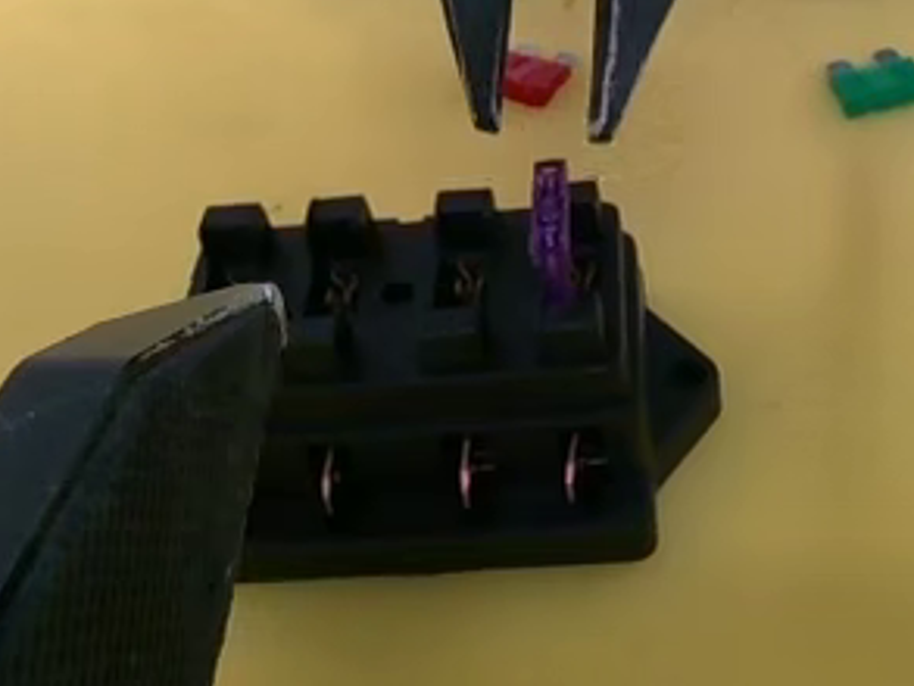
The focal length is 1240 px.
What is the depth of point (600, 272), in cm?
16.1
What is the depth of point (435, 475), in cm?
15.9
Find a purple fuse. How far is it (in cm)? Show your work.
Location: (550, 235)
Edges: (552, 160), (552, 297)
Span in pixels = 297 - 160 = 137 px
Real span ≈ 1.8 cm
Distance from the camera = focal length * real span / span in pixels = 1240 * 1.8 / 137 = 16.3 cm
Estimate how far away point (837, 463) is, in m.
0.163
